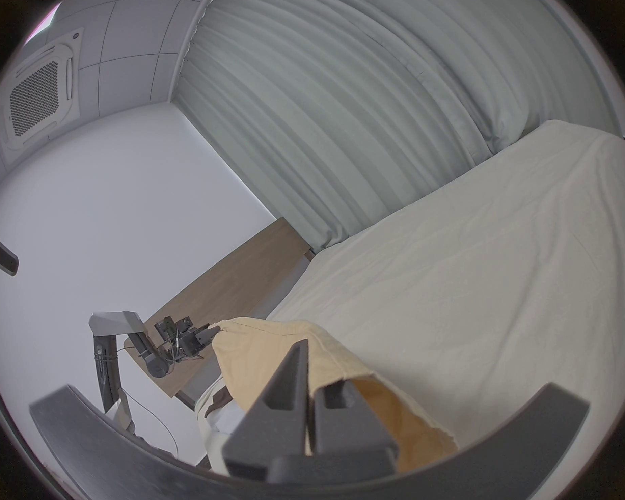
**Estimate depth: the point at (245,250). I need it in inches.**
49.1 inches.

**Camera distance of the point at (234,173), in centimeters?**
149.9 centimeters.

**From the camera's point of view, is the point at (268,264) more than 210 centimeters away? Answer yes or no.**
No.

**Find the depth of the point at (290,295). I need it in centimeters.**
113.5 centimeters.

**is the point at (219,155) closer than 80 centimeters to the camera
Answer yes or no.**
No.

